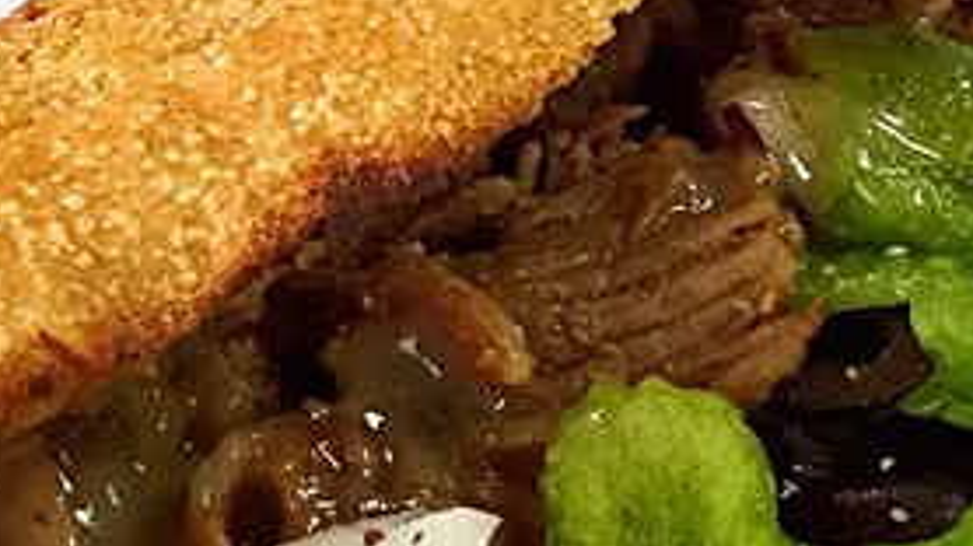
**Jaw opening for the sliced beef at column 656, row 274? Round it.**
2cm

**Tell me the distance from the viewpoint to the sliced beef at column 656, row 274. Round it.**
26cm

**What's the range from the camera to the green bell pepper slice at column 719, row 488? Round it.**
25cm

